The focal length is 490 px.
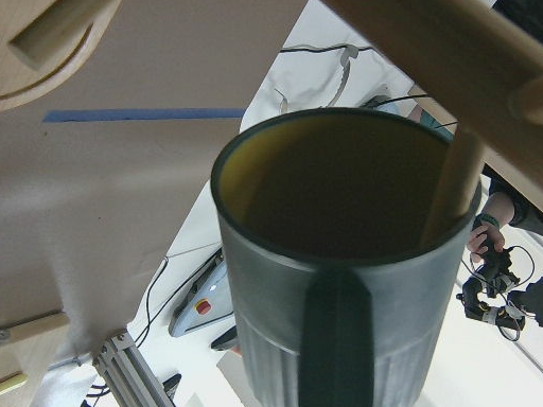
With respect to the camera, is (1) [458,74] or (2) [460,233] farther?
(2) [460,233]

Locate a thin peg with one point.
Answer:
(452, 178)

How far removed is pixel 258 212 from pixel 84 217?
0.967ft

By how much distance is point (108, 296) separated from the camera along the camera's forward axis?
0.58 metres

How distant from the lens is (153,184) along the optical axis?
1.536ft

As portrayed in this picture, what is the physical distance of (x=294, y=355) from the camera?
151 mm

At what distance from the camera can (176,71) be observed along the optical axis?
0.38m

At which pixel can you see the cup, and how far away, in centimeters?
(340,279), 12.6 centimeters

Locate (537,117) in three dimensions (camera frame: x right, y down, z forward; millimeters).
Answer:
(54, -18, 98)

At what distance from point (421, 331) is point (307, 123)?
0.09 meters

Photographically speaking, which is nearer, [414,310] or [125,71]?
[414,310]

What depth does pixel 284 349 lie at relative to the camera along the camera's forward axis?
15.1 centimetres

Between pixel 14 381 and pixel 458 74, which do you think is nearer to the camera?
pixel 458 74

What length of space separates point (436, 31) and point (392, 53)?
0.044 feet

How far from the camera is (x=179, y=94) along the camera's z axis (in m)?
0.40

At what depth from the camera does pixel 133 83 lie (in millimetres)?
357

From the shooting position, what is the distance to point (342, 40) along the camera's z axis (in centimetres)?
69.1

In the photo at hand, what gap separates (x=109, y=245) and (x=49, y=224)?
3.51 inches

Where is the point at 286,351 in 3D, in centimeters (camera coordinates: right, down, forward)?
(0.5, 4.5, 15.1)
